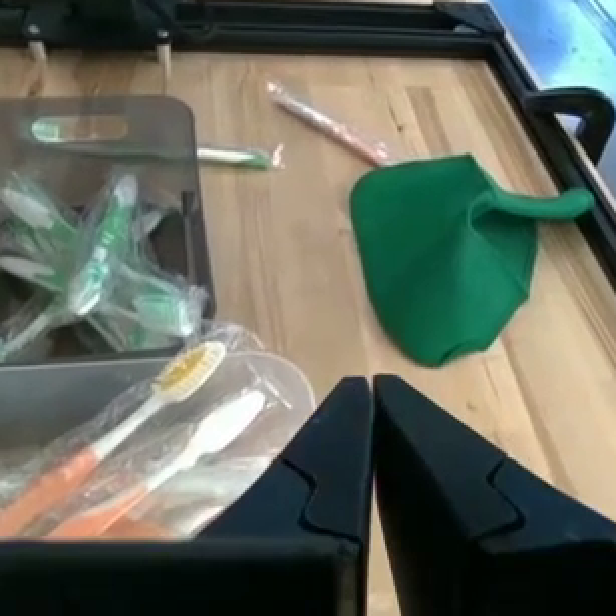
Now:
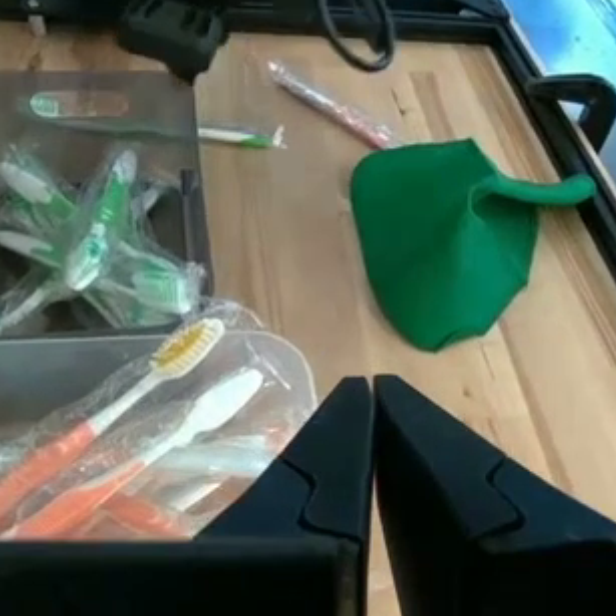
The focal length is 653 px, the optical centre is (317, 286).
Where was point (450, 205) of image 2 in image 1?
[449, 221]
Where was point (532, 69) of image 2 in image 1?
[528, 83]
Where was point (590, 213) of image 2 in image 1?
[589, 225]
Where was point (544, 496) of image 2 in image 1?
on the gripper
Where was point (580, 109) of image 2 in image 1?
[577, 122]
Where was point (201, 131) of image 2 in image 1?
[200, 152]
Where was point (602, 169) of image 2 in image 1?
[600, 182]
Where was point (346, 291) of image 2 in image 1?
[347, 309]
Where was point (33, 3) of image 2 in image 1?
[33, 29]
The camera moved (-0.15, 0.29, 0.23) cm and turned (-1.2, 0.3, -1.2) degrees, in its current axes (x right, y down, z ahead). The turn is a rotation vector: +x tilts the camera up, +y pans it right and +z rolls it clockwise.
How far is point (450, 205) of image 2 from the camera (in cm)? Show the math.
Same point in image 1: (449, 221)
Lens distortion: small
With the camera's turn undone = (449, 221) rotated by (1.2, -0.3, 1.2) degrees = (447, 210)
Shift in y = 210 - 205 = 5 px, too small to triangulate
Estimated depth ≈ 40.8 cm
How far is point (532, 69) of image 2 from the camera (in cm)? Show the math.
Same point in image 1: (528, 83)
Lens distortion: small
With the camera's turn undone = (528, 83) rotated by (1.2, -0.3, 1.2) degrees = (530, 73)
Shift in y = 73 - 69 = 4 px, too small to triangulate
Estimated depth ≈ 58.7 cm
